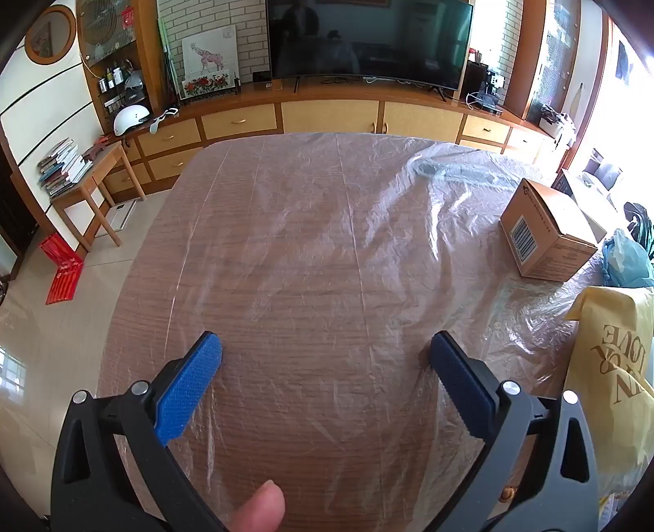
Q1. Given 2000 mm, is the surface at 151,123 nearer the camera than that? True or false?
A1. True

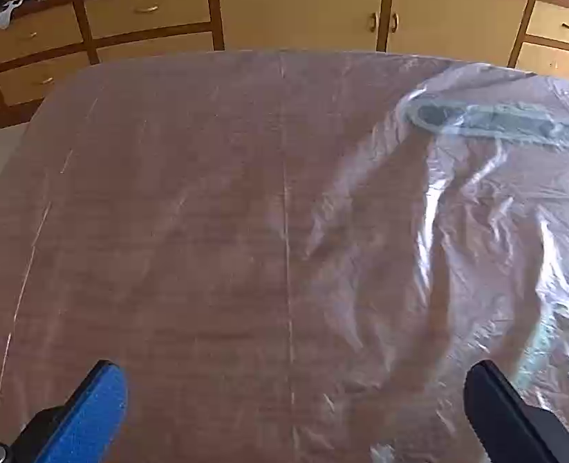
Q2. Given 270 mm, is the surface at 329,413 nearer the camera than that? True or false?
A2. True

